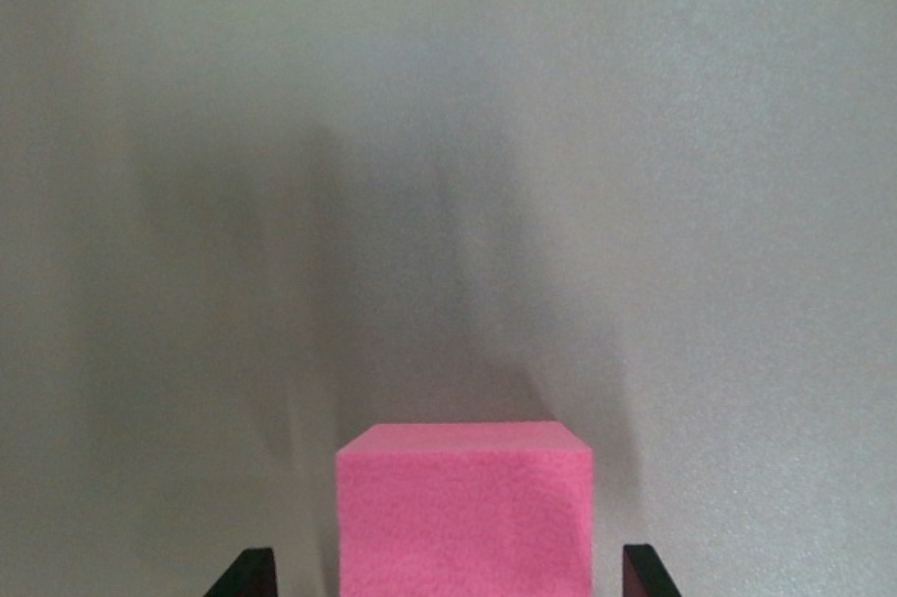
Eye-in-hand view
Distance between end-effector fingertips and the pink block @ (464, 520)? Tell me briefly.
Roughly 3.5 cm.
